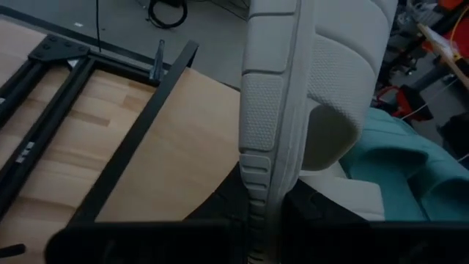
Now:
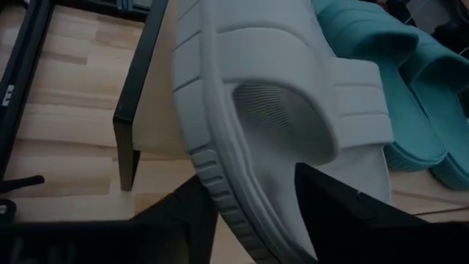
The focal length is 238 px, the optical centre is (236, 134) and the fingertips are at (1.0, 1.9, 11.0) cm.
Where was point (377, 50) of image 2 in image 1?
[385, 159]
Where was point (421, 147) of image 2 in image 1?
out of view
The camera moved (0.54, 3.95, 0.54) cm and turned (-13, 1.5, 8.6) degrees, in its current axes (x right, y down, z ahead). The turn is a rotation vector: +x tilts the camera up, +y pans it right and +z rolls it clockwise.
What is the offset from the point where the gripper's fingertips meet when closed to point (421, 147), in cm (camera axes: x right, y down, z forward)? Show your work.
In image 1: out of view, so can't triangulate
Estimated depth ≈ 22.6 cm
Right of the camera ≈ 17.9 cm
Down from the camera ≈ 1.2 cm
Offset = (right, down, depth) − fingertips = (17.9, 1.2, 22.6) − (1.0, 1.9, 11.0) = (16.9, -0.7, 11.6) cm
Between the fingers? no
